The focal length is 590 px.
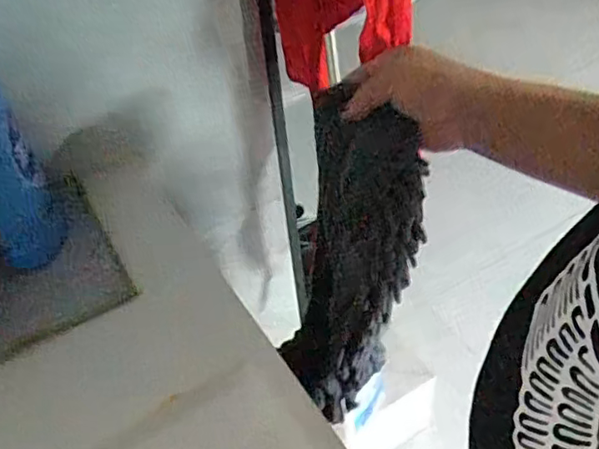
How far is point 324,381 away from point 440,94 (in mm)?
372

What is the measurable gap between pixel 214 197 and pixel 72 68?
201mm

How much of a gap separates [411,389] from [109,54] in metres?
1.062

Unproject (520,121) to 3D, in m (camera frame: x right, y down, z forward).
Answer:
(0.150, -0.070, 0.401)

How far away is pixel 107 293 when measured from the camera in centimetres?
45.8

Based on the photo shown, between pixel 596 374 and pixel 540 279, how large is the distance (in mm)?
99

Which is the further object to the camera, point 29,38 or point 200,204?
point 200,204

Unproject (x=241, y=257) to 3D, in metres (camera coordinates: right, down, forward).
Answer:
(-0.073, 0.042, 0.747)

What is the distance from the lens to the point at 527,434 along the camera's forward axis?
25.4 centimetres

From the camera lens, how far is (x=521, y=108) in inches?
15.58

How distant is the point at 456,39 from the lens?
62.2cm

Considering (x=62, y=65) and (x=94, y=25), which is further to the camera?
(x=62, y=65)

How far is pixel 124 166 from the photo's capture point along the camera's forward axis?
59.1 cm

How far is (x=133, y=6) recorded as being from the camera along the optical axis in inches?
18.23

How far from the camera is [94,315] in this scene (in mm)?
442

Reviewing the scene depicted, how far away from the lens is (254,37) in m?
0.629

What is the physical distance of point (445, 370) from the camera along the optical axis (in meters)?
1.360

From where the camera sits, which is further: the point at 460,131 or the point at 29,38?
the point at 29,38

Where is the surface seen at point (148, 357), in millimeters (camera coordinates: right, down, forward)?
(-106, 94, 416)

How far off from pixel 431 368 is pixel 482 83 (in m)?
1.059

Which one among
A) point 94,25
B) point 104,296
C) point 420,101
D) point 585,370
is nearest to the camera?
point 585,370

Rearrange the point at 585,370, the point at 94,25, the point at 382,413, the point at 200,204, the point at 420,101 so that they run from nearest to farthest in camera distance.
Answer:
the point at 585,370
the point at 420,101
the point at 94,25
the point at 200,204
the point at 382,413

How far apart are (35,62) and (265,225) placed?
0.314 metres
